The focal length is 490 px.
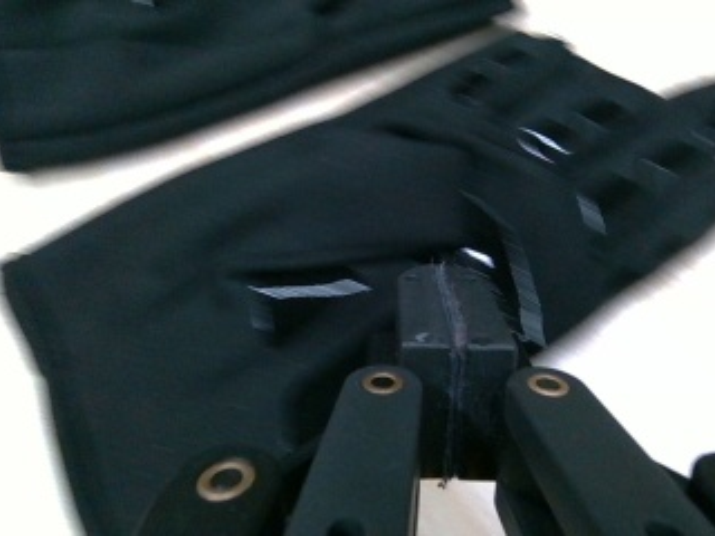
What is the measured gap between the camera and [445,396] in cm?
7.6

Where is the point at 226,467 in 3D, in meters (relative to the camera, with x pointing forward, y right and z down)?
(0.058, -0.015, 0.023)

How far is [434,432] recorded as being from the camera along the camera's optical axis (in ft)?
0.251

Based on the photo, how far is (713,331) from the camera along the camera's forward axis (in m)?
0.116

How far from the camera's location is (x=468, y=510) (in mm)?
94

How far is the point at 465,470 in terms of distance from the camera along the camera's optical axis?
77 millimetres

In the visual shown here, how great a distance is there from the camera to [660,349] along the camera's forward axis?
0.106 meters

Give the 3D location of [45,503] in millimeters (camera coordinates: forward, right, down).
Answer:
(100, -61, 47)

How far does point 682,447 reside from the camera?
117mm

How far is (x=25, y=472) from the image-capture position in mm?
103

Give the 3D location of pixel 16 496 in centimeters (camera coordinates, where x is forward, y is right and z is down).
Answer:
(11.3, -7.6, 5.1)

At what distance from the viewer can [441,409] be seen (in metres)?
0.076
